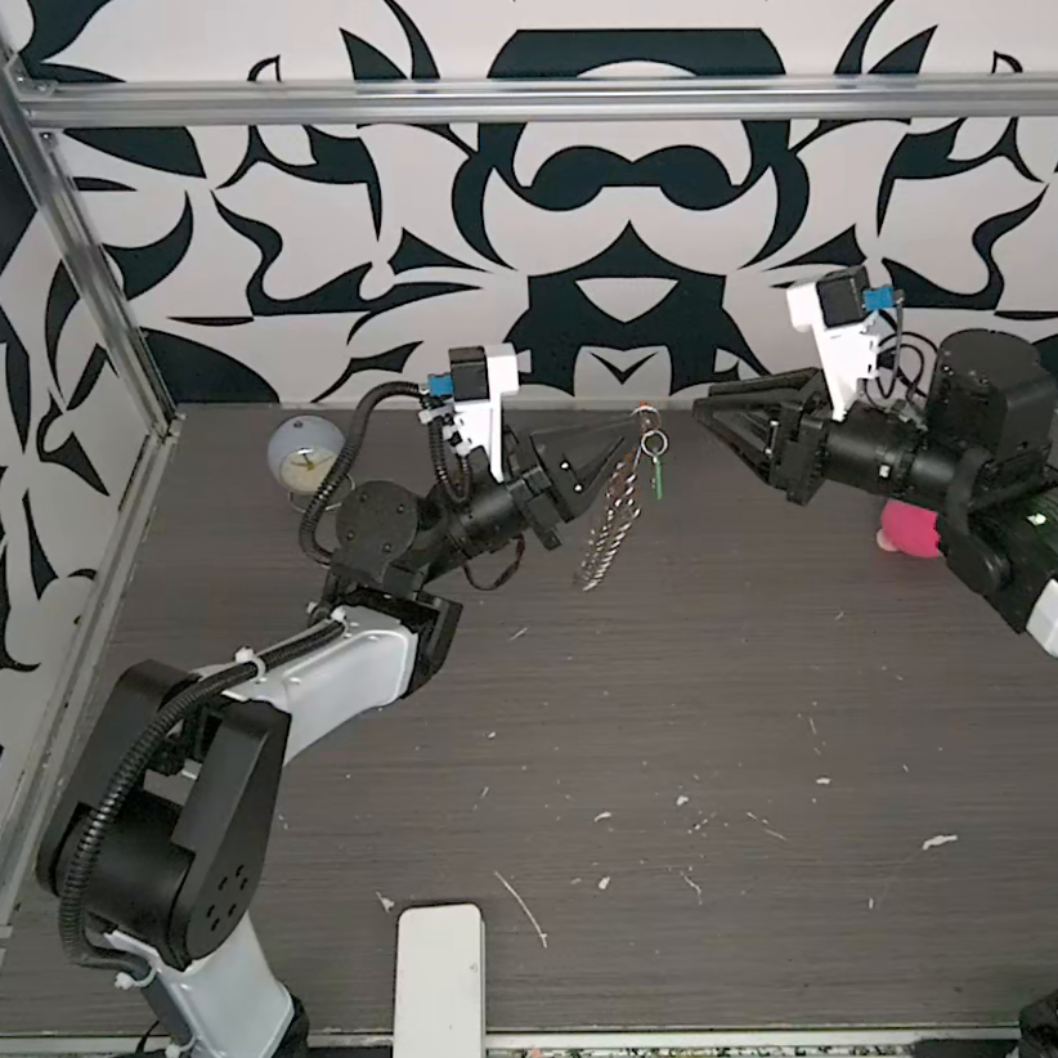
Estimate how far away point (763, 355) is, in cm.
123.3
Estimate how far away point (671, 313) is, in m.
1.182
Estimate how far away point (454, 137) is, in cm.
100.7
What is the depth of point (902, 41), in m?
0.937
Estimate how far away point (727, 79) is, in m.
0.968
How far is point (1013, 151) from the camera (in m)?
1.027
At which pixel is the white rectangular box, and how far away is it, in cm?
(439, 946), 78.2 cm
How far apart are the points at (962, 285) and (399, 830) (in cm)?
87.9
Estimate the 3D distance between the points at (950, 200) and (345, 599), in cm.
79.2
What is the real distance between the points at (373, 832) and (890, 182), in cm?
85.2
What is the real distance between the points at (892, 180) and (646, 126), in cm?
28.1
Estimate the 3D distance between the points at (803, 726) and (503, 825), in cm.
30.9
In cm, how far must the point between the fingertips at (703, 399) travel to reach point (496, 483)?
16.2
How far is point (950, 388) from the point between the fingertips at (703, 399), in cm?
18.7
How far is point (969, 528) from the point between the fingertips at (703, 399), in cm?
21.3
